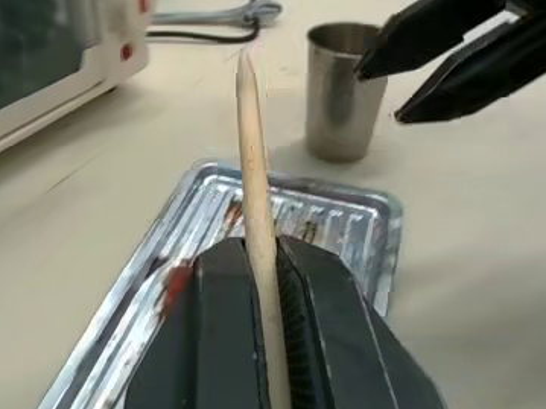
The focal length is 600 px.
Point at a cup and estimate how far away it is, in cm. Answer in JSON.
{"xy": [341, 104], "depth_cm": 39.1}
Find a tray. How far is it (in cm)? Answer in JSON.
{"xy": [355, 222], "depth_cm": 36.4}
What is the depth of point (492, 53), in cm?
24.0
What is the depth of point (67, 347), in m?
0.293
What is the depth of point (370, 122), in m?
0.405
